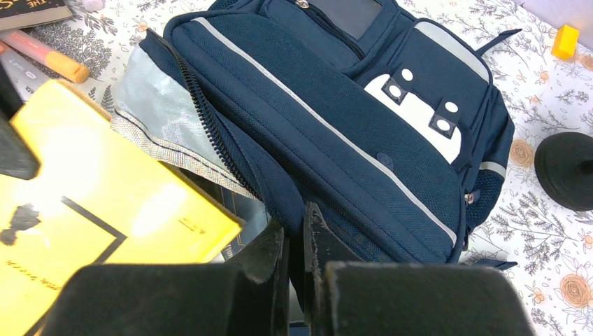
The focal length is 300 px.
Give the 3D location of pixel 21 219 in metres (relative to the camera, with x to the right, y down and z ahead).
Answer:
(-0.177, 0.030, 0.190)

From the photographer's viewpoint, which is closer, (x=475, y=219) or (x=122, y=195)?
(x=122, y=195)

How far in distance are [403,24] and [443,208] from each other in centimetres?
23.3

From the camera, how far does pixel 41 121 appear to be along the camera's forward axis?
0.586 feet

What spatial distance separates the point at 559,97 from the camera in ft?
1.458

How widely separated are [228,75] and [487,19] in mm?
468

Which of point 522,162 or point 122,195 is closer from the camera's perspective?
point 122,195

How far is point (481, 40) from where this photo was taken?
45.5 centimetres

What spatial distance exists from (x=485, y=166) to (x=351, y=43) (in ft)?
0.626

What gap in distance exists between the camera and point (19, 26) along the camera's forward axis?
367 millimetres

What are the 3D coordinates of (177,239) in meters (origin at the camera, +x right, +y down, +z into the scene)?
(-0.086, 0.048, 0.213)

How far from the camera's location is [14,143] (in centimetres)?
17.2

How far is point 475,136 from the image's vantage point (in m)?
0.312

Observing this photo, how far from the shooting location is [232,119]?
0.619ft

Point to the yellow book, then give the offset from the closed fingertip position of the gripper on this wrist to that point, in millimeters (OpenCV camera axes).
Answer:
(91, 203), offset (-135, 2, 45)

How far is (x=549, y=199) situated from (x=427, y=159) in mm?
281

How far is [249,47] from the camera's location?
0.708 ft

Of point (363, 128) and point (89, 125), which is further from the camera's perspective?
point (363, 128)
